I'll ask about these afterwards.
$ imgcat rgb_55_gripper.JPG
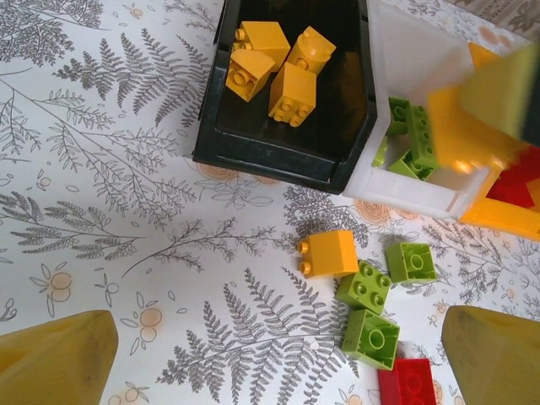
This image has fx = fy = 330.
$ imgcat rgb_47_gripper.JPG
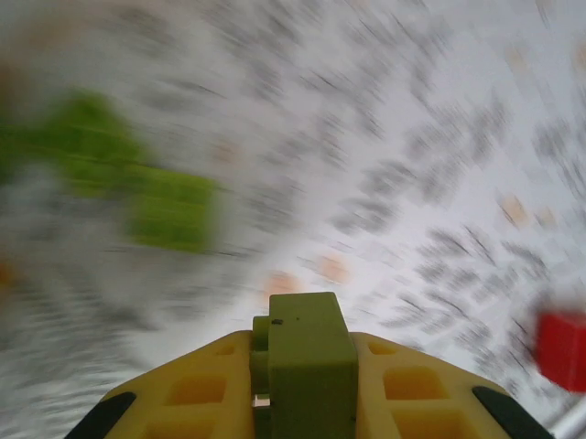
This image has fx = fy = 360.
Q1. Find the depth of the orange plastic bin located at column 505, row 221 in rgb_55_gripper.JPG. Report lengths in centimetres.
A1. 31.2

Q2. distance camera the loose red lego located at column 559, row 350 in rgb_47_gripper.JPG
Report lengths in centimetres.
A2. 17.2

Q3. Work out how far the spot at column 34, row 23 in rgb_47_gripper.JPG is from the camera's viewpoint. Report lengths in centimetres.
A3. 15.3

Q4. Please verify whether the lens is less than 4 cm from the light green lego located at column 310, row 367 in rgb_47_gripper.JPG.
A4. Nope

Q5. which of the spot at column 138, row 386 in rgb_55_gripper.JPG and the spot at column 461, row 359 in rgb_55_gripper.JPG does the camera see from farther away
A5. spot at column 138, row 386 in rgb_55_gripper.JPG

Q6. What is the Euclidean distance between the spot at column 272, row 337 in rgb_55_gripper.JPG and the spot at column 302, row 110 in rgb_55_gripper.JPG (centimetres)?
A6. 18.5

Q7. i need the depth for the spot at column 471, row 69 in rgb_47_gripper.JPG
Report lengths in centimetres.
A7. 17.6

